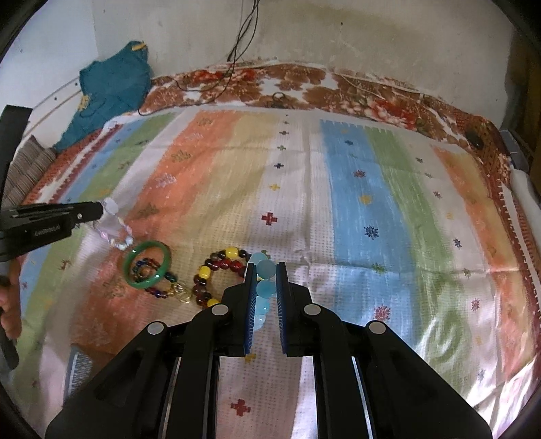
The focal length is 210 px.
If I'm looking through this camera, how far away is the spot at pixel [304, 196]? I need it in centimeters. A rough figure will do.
About 30 centimeters.

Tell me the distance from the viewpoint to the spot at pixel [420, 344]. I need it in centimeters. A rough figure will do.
About 17 centimeters from the camera.

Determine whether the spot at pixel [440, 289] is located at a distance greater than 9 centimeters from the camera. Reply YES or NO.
YES

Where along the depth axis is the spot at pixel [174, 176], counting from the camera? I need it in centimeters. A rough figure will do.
About 34 centimeters.

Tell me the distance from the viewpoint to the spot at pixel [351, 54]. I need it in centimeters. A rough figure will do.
57 centimeters from the camera.

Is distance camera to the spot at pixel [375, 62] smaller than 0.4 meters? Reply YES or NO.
NO

